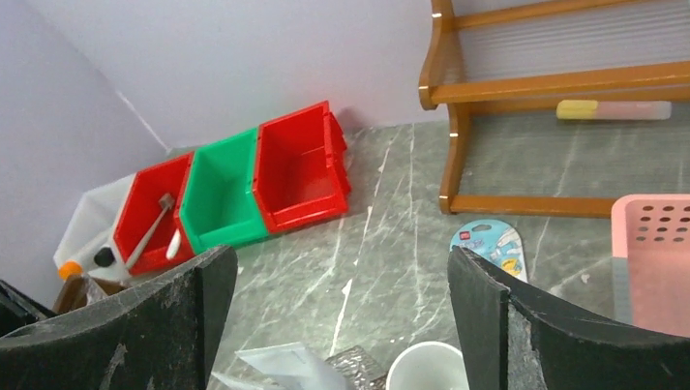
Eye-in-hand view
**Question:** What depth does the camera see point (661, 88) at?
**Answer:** ~0.479 metres.

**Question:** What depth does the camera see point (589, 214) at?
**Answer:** ~0.439 metres.

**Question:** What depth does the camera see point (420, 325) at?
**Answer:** ~0.449 metres.

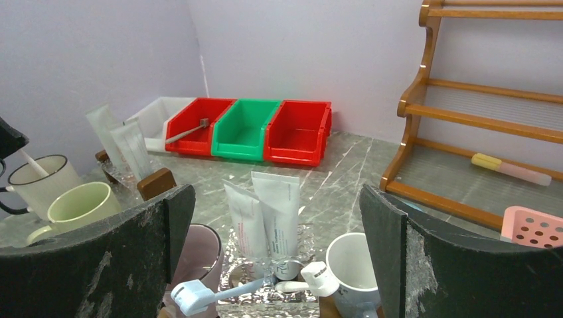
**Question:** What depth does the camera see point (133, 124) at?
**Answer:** ~0.481 metres.

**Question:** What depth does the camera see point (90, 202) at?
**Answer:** ~0.473 metres.

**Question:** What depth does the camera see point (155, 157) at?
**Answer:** ~0.693 metres.

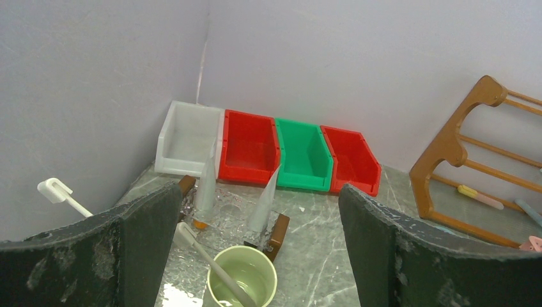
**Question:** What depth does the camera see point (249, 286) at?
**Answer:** ~0.393 metres.

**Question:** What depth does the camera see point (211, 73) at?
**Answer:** ~0.756 metres.

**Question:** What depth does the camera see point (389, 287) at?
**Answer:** ~0.086 metres.

